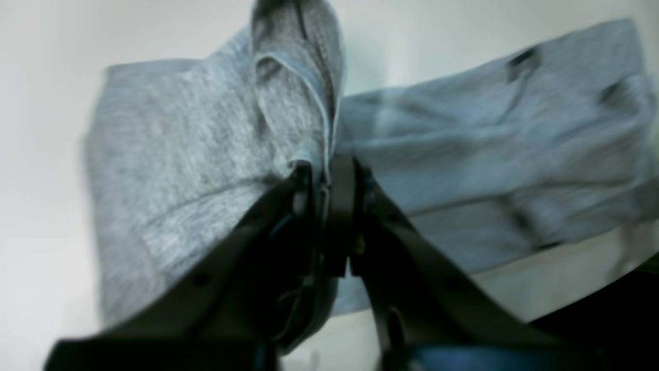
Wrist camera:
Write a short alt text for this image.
Close-up of crumpled grey fabric with dark gripper parts in front of it.
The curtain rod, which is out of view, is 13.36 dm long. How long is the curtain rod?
13.36 dm
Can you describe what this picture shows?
A blurry close-up shows grey and blue-grey fabric spread on a light surface, with part of it bunched up near a dark gripper.
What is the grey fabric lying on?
A pale, light-coloured surface
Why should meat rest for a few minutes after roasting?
Resting helps the meat keep more of its juices when it is cut.
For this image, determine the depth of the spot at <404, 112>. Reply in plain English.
About 21.5 centimeters.
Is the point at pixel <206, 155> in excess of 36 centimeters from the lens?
No.
